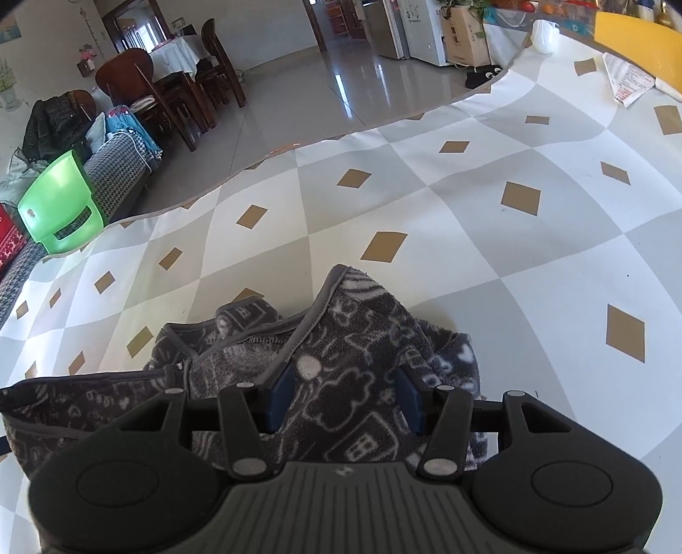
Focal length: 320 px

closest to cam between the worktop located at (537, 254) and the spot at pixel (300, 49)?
The worktop located at (537, 254)

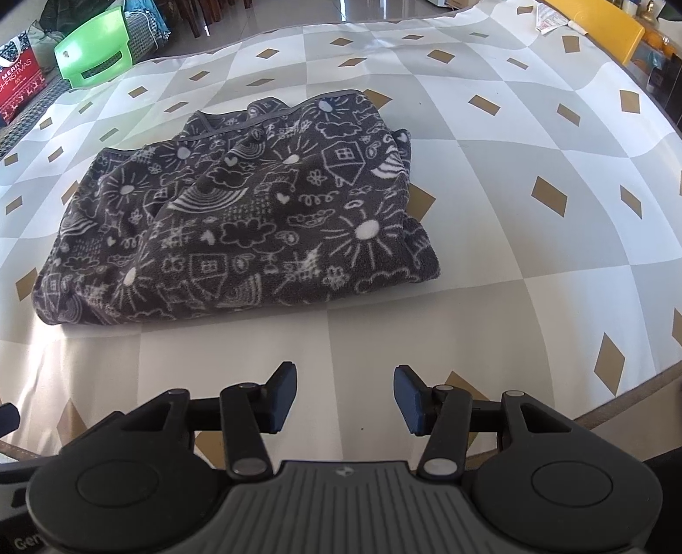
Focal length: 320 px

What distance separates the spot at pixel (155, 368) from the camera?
23.1 centimetres

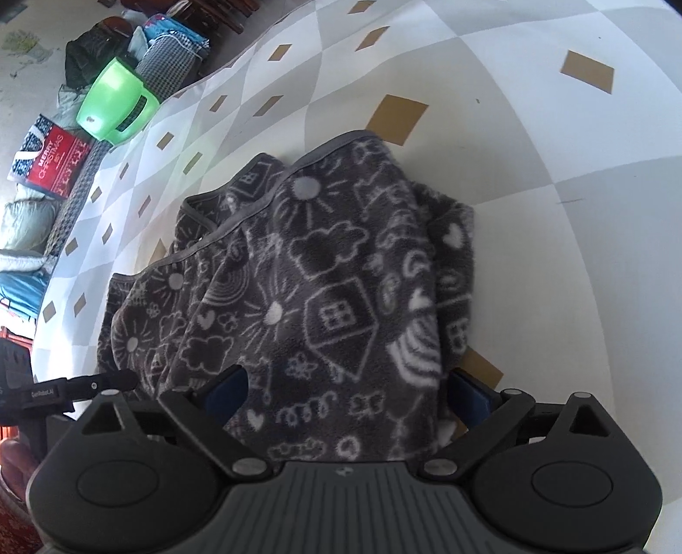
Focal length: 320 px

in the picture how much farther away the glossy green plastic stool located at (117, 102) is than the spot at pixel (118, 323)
43.0 centimetres

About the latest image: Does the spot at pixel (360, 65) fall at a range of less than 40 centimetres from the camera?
Yes

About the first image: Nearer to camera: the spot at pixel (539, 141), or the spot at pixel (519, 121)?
The spot at pixel (539, 141)

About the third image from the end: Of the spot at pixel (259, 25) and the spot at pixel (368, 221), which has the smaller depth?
The spot at pixel (368, 221)

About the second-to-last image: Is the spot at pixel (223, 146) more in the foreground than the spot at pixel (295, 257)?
No

